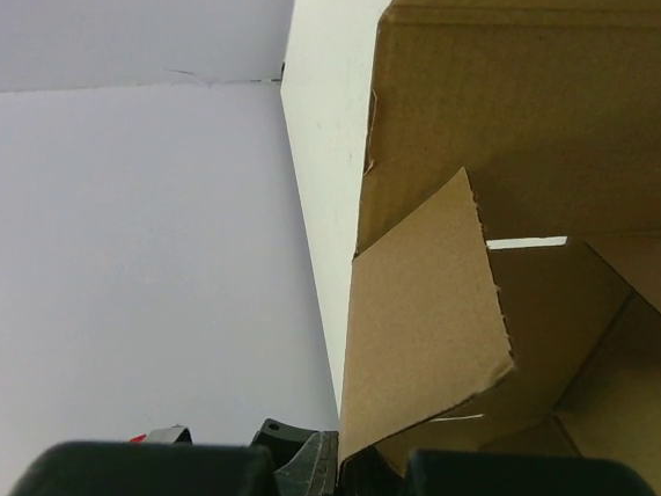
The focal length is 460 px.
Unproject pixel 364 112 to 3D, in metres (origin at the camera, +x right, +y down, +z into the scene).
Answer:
(0.030, -0.119, 0.404)

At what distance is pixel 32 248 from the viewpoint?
2.269 ft

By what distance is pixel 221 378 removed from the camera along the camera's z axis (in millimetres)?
699

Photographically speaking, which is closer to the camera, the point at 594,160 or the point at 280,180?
the point at 594,160

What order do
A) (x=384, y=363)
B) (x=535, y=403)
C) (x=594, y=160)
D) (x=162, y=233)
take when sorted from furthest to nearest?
1. (x=162, y=233)
2. (x=535, y=403)
3. (x=594, y=160)
4. (x=384, y=363)

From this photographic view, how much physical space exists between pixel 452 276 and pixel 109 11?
2.417 feet

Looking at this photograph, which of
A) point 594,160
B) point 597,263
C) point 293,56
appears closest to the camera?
point 594,160

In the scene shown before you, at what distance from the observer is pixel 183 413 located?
674 millimetres

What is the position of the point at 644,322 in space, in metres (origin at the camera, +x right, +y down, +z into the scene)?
(0.107, 0.026, 0.151)

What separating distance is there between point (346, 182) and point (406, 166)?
1.245ft

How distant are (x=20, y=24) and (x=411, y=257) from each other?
0.760 metres

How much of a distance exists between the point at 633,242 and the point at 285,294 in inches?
25.04

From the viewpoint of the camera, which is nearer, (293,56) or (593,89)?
(593,89)

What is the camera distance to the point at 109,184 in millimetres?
740

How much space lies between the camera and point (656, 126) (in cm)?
11.4

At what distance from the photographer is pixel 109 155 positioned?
75.2 centimetres

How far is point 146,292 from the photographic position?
0.709 meters

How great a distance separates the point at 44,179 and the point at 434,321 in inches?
31.40

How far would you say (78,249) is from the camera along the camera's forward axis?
0.704m

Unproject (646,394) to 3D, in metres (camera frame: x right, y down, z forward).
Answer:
(0.109, 0.051, 0.152)

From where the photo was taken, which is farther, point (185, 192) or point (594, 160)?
point (185, 192)

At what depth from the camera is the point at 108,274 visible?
0.704 metres

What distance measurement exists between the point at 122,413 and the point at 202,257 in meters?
0.255
